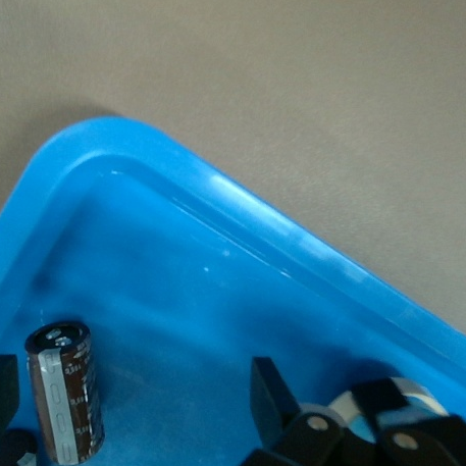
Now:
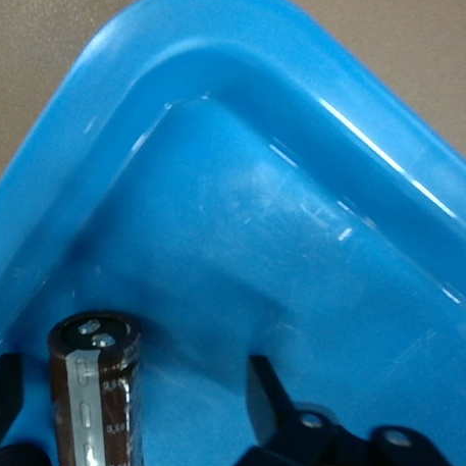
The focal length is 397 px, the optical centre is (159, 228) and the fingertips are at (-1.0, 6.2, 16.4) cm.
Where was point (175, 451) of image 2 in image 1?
[129, 420]
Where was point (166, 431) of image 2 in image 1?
[120, 406]
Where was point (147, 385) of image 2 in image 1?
[101, 372]
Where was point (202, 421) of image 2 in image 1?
[145, 396]
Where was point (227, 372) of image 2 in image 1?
[159, 357]
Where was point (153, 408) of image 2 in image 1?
[108, 389]
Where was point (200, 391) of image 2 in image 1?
[141, 373]
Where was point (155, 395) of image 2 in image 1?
[108, 379]
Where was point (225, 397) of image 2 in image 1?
[160, 376]
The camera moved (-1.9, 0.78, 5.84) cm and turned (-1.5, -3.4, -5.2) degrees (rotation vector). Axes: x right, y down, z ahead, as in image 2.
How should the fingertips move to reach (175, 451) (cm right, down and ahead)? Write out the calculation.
Same point in image 1: (129, 420)
Lens distortion: small
With the camera's turn undone = (129, 420) rotated by (1.5, 3.4, 5.2) degrees = (136, 404)
Disparity in y = 404 - 451 = -47 px
Pixels from centre = 404 - 228 = 176 px
Depth = (focal length · move down - pixels from centre · move ahead) / disparity = (397 · 0.78 - 176 · 5.84) / (-47) = (309.66 - 1027.84) / (-47) = -718.18 / (-47) = 15.3 cm
Right of the camera = (x - centre x) · depth / focal length = (175 - 159) · 15.3 / 397 = 0.6 cm
Down from the camera = (y - centre y) · depth / focal length = (451 - 228) · 15.3 / 397 = 8.6 cm
Offset = (right, down, depth) - fingertips = (0.6, 8.6, 15.3) - (-1.0, 6.2, 16.4) = (1.6, 2.4, -1.1) cm
Between the fingers? no
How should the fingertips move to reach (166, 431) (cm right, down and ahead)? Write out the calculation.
Same point in image 1: (120, 406)
Lens distortion: small
With the camera's turn undone = (120, 406) rotated by (1.5, 3.4, 5.2) degrees = (129, 390)
Disparity in y = 390 - 431 = -41 px
Pixels from centre = 390 - 228 = 162 px
Depth = (focal length · move down - pixels from centre · move ahead) / disparity = (397 · 0.78 - 162 · 5.84) / (-41) = (309.66 - 946.08) / (-41) = -636.42 / (-41) = 15.5 cm
Right of the camera = (x - centre x) · depth / focal length = (166 - 159) · 15.5 / 397 = 0.3 cm
Down from the camera = (y - centre y) · depth / focal length = (431 - 228) · 15.5 / 397 = 7.9 cm
Offset = (right, down, depth) - fingertips = (0.3, 7.9, 15.5) - (-1.0, 6.2, 16.4) = (1.3, 1.7, -0.9) cm
Between the fingers? maybe
